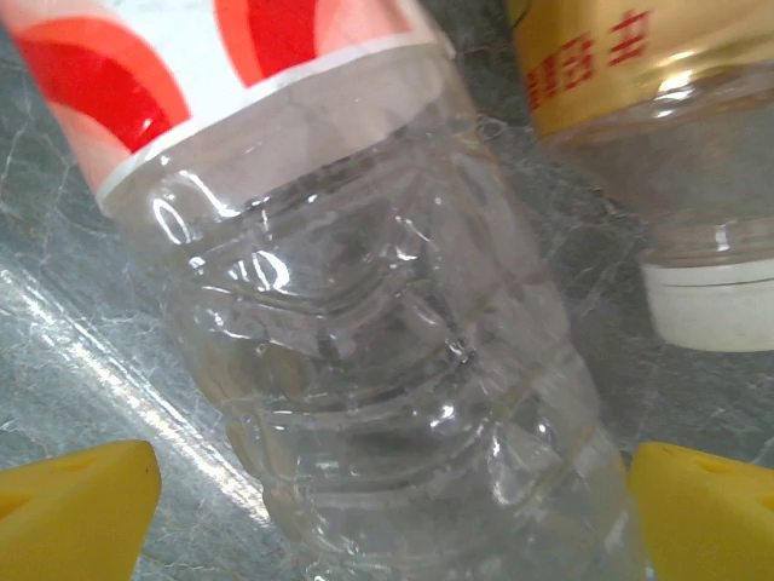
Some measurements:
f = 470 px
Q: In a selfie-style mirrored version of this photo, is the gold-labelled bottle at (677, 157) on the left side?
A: yes
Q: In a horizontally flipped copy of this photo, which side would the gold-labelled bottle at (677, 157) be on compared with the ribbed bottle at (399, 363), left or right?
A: left
